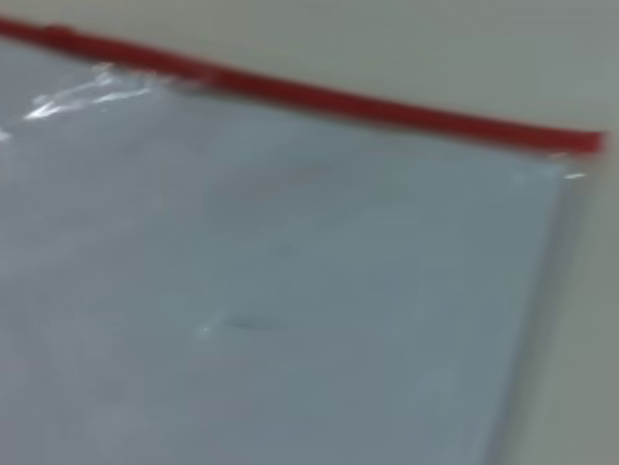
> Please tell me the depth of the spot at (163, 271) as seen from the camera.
It's about 20.4 in away.
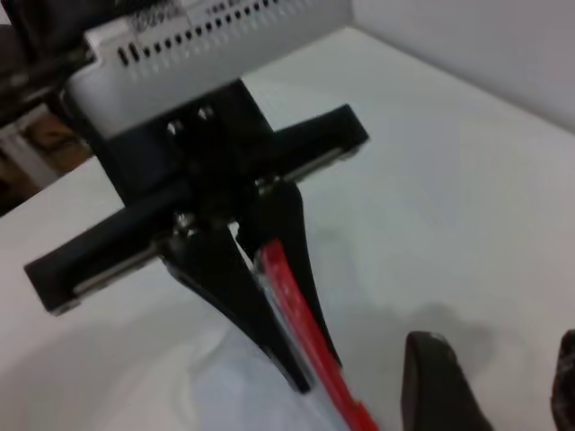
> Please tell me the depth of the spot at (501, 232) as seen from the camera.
It's about 15.4 in away.
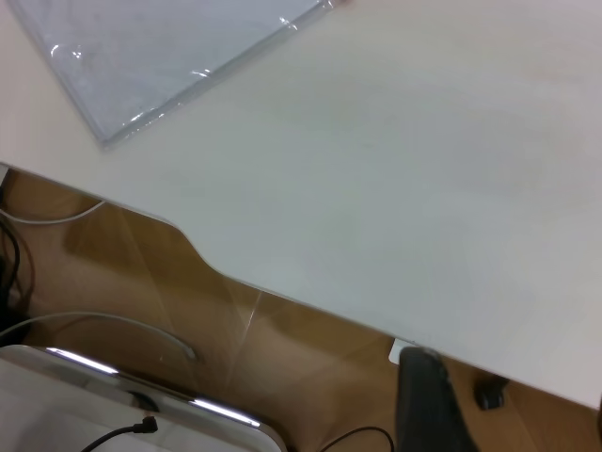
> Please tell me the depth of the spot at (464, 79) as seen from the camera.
It's about 18.2 in away.
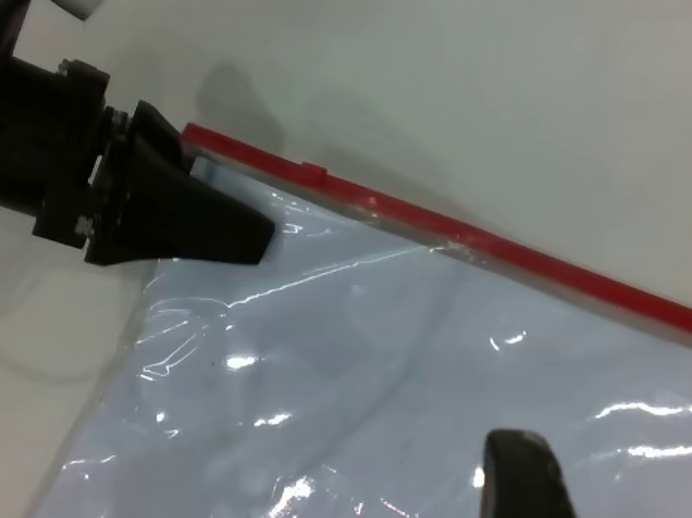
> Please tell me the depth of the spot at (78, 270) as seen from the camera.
It's about 18.2 in away.
